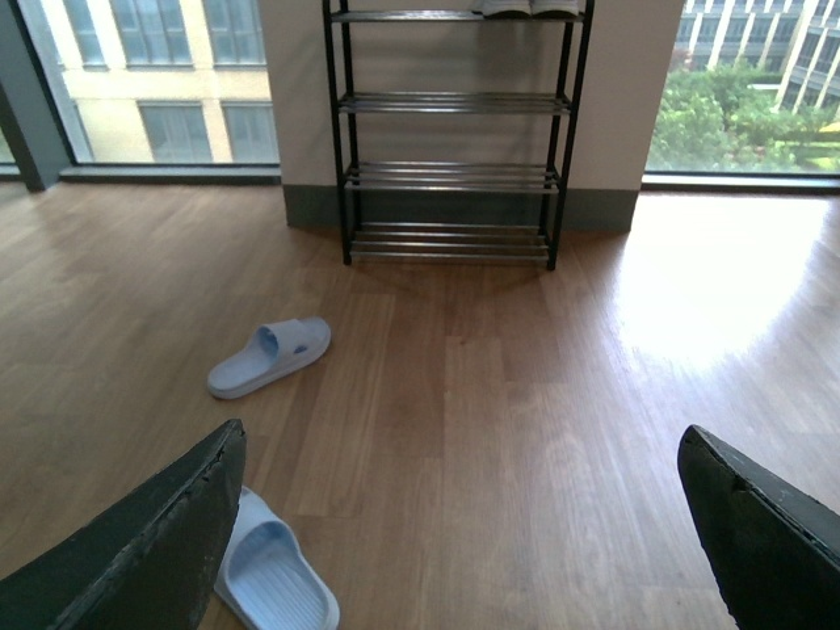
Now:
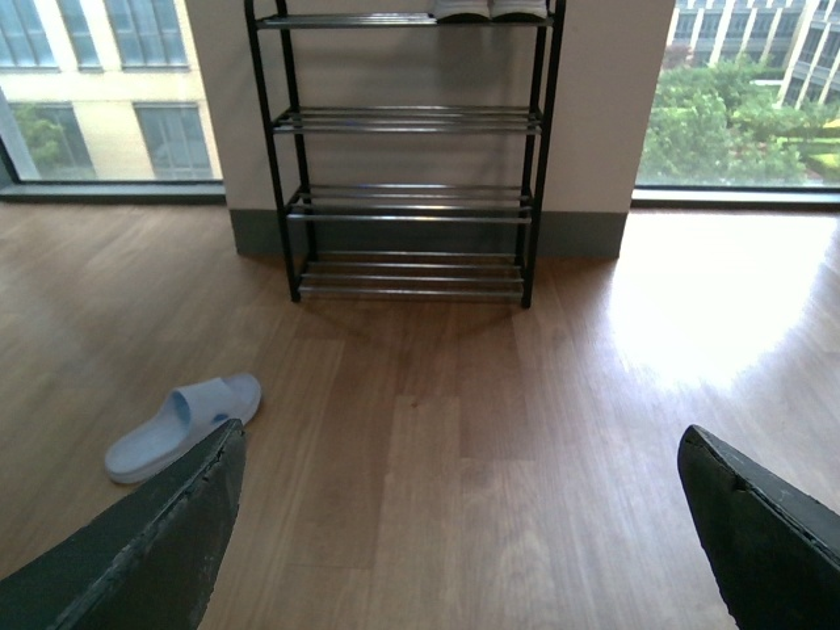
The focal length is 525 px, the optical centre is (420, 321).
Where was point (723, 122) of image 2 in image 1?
[721, 125]
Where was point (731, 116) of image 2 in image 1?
[729, 119]
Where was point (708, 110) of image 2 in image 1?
[705, 113]
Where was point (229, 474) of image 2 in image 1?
on the gripper
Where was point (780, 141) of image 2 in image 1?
[778, 144]
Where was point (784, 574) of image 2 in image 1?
on the gripper
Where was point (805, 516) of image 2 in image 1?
on the gripper
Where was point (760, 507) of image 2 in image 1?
on the gripper
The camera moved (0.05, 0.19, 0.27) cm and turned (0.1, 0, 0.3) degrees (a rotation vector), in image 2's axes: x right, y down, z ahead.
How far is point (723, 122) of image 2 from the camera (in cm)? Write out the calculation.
In image 1: (721, 125)
Lens distortion: small
Corrected for the turn = (721, 125) rotated by (-0.1, 0, -0.3) degrees = (720, 124)
Parallax in x = 720 − 723 = -3 px, too small to triangulate
Depth ≈ 148.7 cm
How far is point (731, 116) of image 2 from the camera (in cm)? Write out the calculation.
In image 1: (729, 119)
Lens distortion: small
Corrected for the turn = (729, 119) rotated by (-0.1, 0, -0.3) degrees = (728, 118)
Parallax in x = 728 − 731 = -3 px, too small to triangulate
Depth ≈ 147.8 cm
